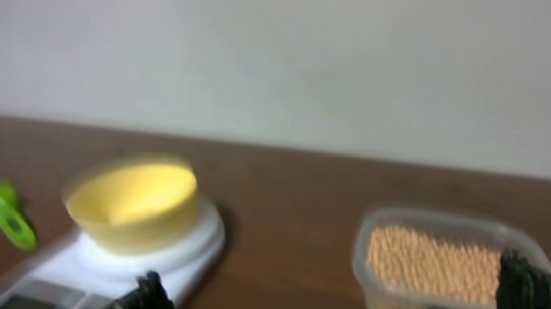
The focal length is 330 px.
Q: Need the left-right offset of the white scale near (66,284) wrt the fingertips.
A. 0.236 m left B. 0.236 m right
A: A
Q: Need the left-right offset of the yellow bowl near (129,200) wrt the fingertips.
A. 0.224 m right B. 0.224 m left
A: B
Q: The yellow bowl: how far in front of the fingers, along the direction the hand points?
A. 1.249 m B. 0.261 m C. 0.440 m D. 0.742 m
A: B
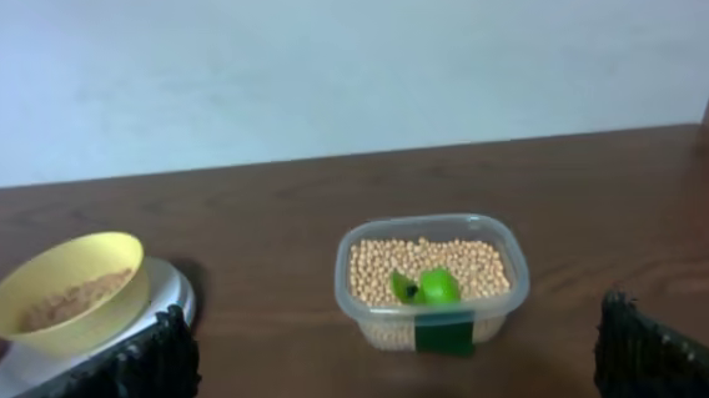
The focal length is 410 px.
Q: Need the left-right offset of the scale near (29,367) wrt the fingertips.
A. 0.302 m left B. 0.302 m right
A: A
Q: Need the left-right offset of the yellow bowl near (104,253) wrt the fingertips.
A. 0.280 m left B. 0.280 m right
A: A
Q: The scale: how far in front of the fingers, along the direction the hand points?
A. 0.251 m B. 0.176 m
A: B
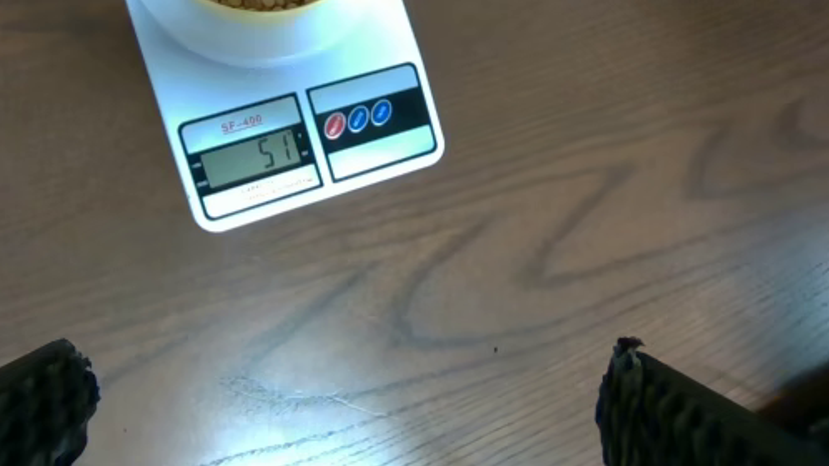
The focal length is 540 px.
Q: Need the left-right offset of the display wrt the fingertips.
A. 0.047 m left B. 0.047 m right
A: A
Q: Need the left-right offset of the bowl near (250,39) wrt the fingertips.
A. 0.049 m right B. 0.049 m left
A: B
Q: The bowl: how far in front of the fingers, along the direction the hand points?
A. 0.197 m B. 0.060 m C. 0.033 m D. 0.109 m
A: A
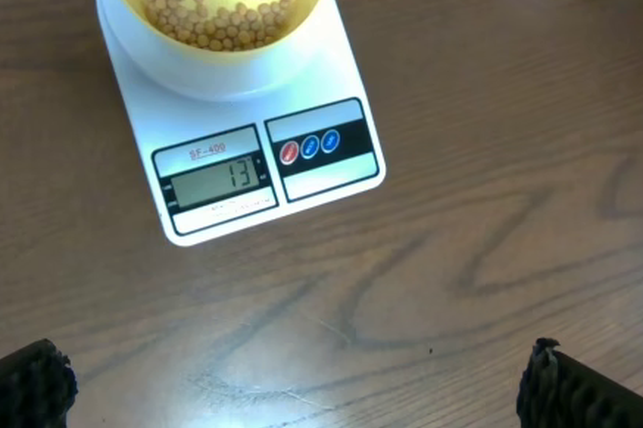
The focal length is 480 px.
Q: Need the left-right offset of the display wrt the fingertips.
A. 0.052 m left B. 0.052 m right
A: A
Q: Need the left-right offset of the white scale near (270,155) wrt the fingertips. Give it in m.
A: 0.020 m left
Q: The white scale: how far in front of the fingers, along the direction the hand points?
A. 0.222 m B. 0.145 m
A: A
